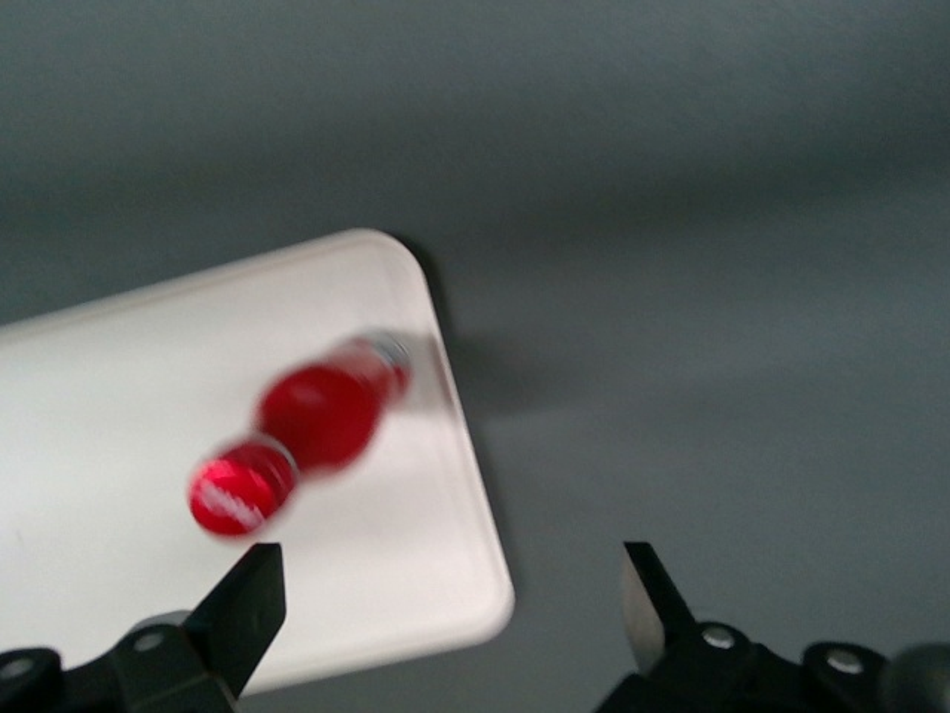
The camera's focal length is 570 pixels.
Q1. Where's the small red-capped coke bottle at x=318, y=416 relative to the claw, left or right?
A1. left

Q2. What's the remaining forward stroke to the small red-capped coke bottle at x=318, y=416, in inches? Leave out the unit.
A2. 2.6

Q3. How far should the fingers shift up or down, in the wrist frame, to be in line with the small red-capped coke bottle at x=318, y=416, in inches? Leave out the unit. Use signs: + is down.
A3. -0.9

